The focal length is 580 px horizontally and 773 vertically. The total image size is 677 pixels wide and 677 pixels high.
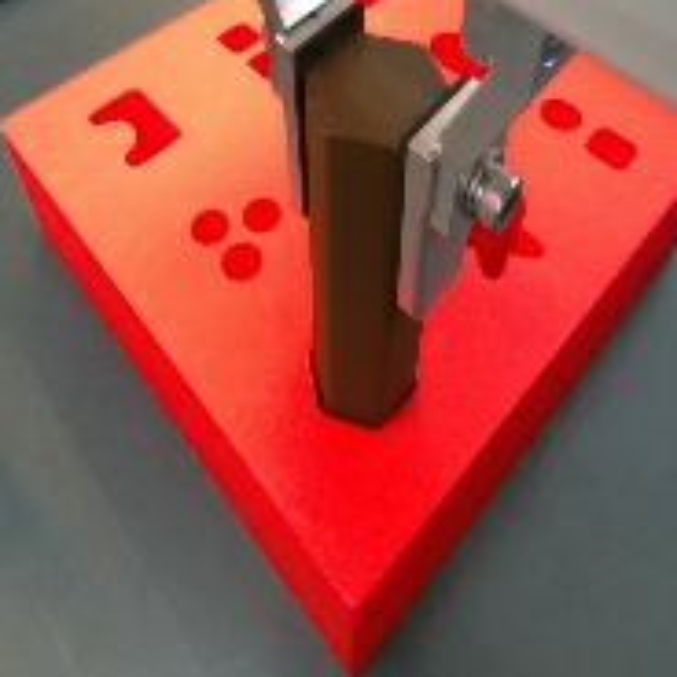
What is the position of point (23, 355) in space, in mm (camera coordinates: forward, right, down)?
(250, -137, 5)

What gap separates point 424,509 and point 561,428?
96 millimetres

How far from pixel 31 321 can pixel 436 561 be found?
19.5 centimetres

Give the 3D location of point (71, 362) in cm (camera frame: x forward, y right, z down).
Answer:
(24.8, -11.5, 0.8)

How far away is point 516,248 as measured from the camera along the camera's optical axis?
222mm

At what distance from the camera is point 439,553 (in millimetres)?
188

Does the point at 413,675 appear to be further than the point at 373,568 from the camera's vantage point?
Yes

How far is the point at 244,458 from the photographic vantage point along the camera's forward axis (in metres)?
0.17

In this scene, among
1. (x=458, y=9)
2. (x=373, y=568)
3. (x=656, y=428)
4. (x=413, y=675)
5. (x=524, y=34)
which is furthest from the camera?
(x=458, y=9)

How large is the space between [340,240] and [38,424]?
0.16 meters

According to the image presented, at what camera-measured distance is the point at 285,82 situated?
0.435 ft

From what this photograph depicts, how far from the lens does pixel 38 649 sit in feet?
0.62

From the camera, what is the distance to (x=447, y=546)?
7.54 inches

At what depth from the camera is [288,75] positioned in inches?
5.13

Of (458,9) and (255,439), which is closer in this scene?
(255,439)

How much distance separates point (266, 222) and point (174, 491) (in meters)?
0.09

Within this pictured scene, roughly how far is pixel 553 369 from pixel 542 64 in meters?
0.12

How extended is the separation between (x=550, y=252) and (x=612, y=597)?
93mm

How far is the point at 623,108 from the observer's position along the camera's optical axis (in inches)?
9.98

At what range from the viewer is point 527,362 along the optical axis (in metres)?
0.18

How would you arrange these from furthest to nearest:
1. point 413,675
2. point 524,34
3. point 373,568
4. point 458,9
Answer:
point 458,9 → point 413,675 → point 373,568 → point 524,34

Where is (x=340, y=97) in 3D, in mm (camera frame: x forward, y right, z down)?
(124, 0, -39)

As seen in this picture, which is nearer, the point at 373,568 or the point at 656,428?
the point at 373,568
